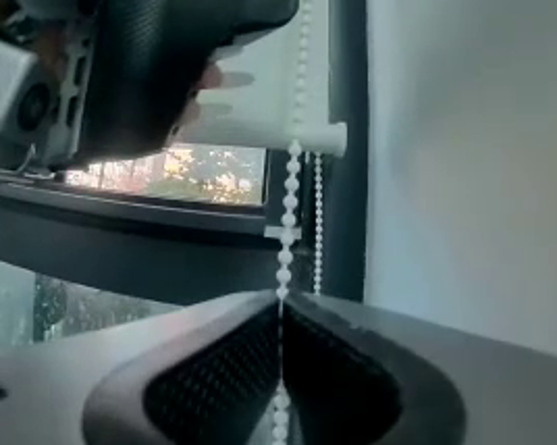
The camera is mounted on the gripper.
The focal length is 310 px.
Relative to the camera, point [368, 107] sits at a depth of 9 in.
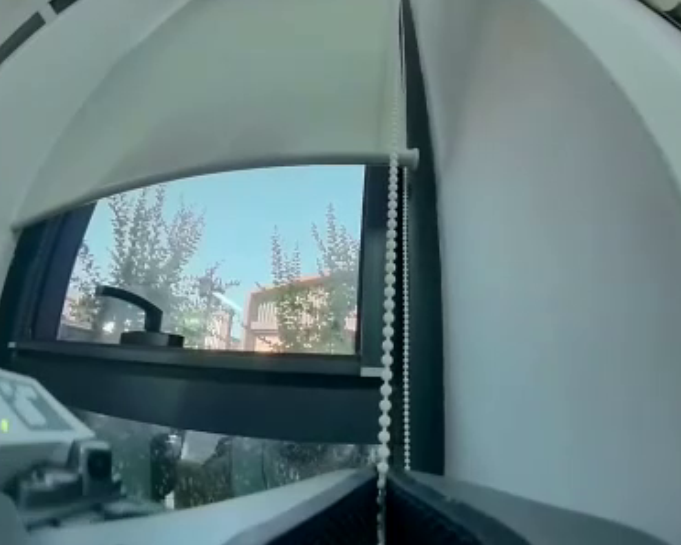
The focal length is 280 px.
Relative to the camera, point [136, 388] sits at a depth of 12 in.
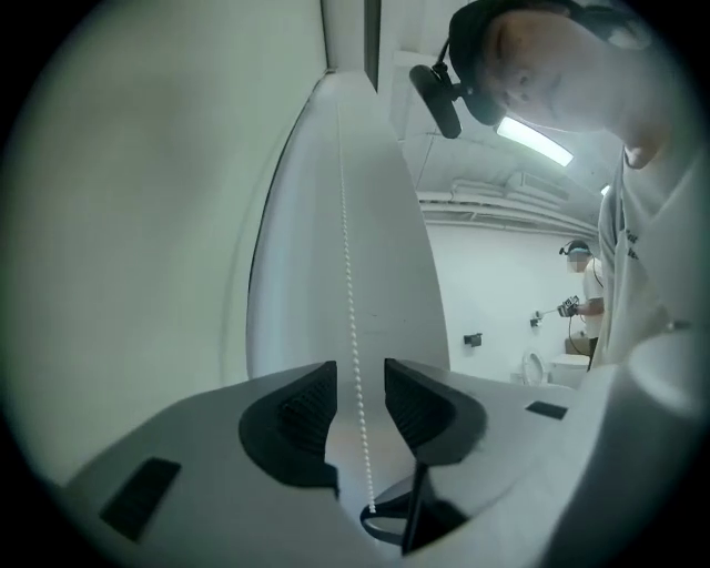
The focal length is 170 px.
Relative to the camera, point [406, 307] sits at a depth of 7 in.
